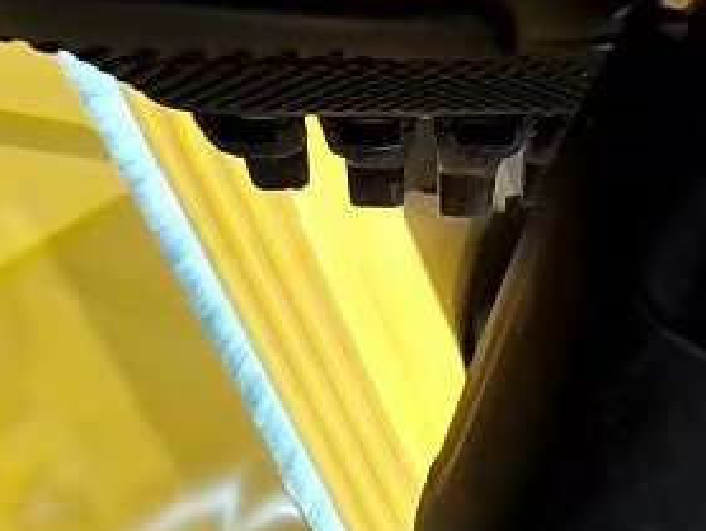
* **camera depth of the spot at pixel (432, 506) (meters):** 0.097
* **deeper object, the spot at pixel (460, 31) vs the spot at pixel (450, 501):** spot at pixel (450, 501)
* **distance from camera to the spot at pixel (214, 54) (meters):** 0.079
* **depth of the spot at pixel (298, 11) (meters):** 0.066
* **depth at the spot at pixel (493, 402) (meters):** 0.085
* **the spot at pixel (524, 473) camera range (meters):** 0.082
